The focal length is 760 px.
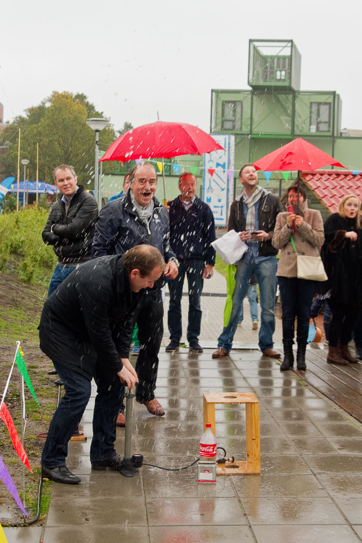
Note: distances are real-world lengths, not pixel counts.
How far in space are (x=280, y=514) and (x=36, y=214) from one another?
72.3 ft

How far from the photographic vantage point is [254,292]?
43.1ft

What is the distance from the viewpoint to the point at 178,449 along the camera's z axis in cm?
562

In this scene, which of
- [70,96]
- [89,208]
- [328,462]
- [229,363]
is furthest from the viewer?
[70,96]

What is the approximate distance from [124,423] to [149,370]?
506 mm

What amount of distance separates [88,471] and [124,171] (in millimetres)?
26334

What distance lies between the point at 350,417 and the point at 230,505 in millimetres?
2409

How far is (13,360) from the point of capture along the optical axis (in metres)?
8.88

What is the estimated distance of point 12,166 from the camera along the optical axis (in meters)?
71.3

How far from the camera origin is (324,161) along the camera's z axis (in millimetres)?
8823

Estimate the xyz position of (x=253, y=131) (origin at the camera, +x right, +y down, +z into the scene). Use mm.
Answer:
(4368, -8395, 45237)

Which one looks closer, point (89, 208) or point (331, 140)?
point (89, 208)

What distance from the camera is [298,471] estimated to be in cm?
515

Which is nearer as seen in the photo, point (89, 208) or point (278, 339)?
point (89, 208)

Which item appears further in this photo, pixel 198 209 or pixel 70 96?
pixel 70 96

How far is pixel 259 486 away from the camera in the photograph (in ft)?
16.0

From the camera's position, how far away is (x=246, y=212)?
9.18 m

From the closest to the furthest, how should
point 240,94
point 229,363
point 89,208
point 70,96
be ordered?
point 89,208, point 229,363, point 240,94, point 70,96

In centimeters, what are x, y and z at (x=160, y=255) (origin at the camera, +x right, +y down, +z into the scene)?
(-12, -10, 465)

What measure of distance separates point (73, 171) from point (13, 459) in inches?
130

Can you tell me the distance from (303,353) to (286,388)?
1084 mm

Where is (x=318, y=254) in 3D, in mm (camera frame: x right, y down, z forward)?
(1558, -187, 8523)

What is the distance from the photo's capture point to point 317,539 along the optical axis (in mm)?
4027
